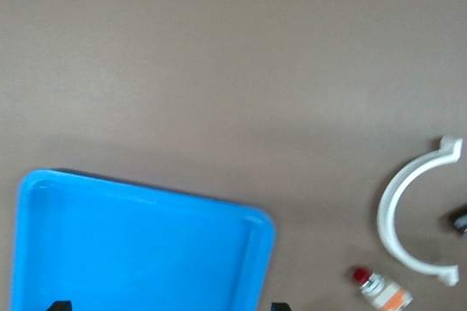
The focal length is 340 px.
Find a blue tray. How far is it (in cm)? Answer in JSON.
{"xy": [259, 242], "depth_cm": 43.9}
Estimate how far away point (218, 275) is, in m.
0.479
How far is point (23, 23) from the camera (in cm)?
40.7
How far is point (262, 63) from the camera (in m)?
0.416
